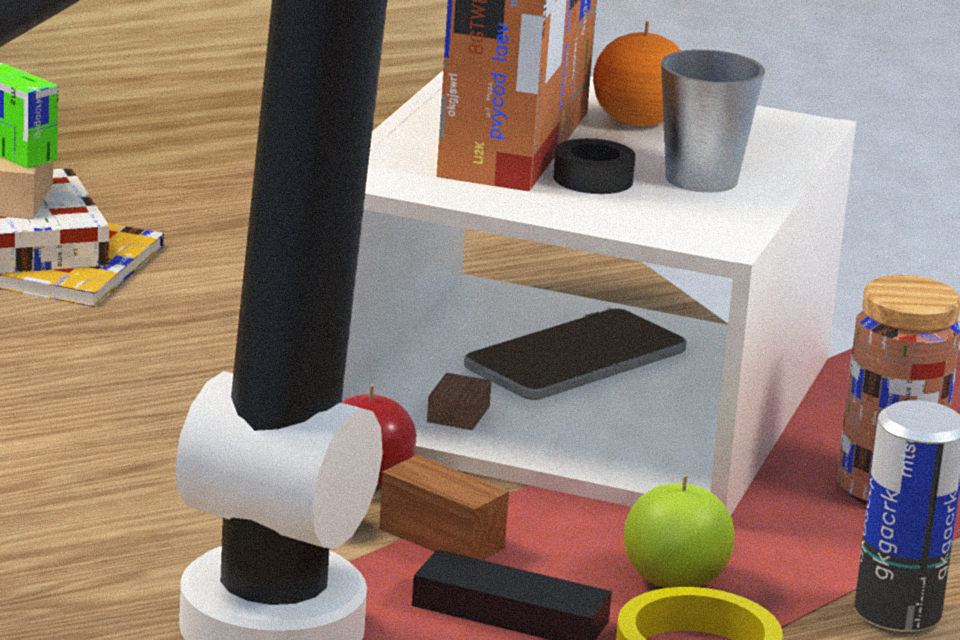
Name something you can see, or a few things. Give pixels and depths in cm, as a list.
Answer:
- block (459,401): 209.7 cm
- can (909,517): 187.4 cm

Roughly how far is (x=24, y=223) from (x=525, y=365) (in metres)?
0.392

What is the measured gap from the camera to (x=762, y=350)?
203.6 cm

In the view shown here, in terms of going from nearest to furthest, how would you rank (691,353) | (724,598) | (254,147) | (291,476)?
(291,476) < (724,598) < (691,353) < (254,147)

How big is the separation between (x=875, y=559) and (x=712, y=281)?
2.206m

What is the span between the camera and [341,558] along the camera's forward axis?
6.146 feet

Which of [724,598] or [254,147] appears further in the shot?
[254,147]

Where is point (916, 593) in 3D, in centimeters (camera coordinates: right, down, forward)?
(26.0, 16.3, 189.4)

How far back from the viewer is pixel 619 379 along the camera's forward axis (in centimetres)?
219.4

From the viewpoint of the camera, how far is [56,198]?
2.348 meters

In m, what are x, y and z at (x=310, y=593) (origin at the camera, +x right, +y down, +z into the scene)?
(-0.097, 0.157, 1.823)

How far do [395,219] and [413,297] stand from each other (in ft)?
0.299

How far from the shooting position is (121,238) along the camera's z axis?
237.1cm

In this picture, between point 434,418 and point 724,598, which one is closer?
point 724,598

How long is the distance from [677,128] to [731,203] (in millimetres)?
60

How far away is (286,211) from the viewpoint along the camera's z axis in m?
1.741

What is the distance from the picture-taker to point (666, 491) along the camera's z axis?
1925 mm

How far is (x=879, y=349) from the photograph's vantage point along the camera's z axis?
2.018 metres
